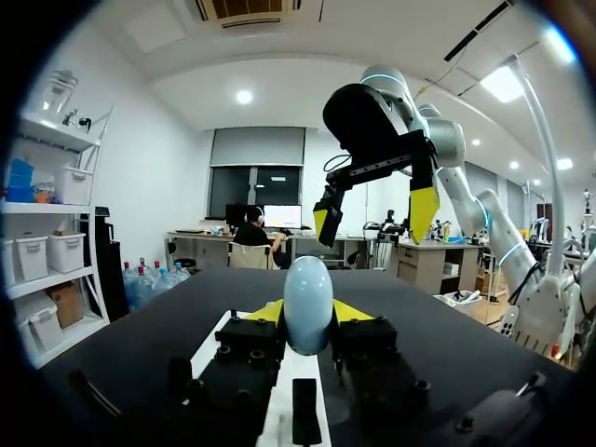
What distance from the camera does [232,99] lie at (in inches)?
77.81

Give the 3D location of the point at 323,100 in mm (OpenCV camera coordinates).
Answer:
(206, -1596, 2081)

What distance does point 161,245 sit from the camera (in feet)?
6.66

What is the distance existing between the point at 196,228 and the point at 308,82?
2.65 m

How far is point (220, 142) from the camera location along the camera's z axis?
9.537 feet

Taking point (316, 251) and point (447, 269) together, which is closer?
point (447, 269)

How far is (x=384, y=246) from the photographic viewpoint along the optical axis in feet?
7.77

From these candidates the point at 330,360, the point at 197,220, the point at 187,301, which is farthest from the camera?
the point at 197,220

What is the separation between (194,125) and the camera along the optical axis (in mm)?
2492

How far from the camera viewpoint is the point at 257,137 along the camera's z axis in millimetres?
2926

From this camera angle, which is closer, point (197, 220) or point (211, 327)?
point (211, 327)

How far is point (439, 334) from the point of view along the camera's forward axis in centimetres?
23.9

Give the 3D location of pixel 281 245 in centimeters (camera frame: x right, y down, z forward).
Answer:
(-29.4, 20.7, 225.2)

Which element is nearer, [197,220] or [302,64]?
[302,64]

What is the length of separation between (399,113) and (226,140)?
3357mm

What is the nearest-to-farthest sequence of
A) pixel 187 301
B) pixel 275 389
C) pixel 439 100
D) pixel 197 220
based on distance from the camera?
1. pixel 275 389
2. pixel 187 301
3. pixel 439 100
4. pixel 197 220

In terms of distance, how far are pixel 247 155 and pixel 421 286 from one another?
3006 mm

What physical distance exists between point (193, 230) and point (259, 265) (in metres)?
1.39

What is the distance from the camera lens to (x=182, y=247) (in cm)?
252.4

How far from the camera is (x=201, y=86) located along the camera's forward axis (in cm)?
157.5

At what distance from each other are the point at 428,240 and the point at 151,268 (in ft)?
10.39

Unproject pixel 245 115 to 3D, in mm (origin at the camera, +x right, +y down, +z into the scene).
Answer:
(-900, -1640, 2423)

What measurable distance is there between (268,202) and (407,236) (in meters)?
2.06
